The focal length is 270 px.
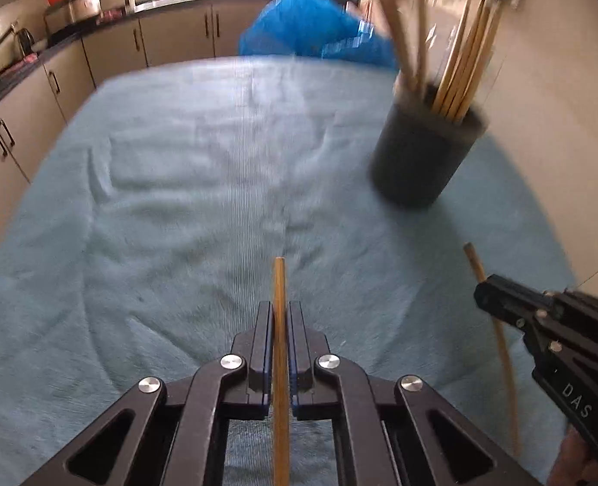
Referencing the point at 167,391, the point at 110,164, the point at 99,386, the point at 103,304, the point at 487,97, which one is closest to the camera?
the point at 167,391

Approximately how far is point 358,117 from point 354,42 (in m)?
0.293

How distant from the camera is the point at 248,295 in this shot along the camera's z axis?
163mm

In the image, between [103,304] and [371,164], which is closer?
[103,304]

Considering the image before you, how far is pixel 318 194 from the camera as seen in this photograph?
21.8 centimetres

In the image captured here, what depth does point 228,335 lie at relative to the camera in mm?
148

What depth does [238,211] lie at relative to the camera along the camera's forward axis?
0.649 feet

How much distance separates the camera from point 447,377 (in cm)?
14.6

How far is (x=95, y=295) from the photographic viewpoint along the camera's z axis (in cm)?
14.4

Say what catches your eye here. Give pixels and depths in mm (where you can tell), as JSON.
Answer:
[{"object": "blue towel", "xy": [218, 193], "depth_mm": 205}, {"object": "blue bag", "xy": [308, 29], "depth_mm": 537}, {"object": "wooden chopstick", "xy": [280, 280]}, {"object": "dark round holder", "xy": [425, 150], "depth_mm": 171}]

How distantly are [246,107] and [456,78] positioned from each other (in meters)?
0.232

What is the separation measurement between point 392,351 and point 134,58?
155.6 cm

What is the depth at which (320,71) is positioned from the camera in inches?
14.63

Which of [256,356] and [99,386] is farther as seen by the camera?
[99,386]

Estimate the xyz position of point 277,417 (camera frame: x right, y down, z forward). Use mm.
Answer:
(-8, 75, 97)

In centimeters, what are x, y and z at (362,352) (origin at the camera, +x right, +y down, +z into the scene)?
(4.0, 6.8, 15.2)

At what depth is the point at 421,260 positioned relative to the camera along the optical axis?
0.196 metres

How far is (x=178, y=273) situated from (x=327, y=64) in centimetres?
43.4
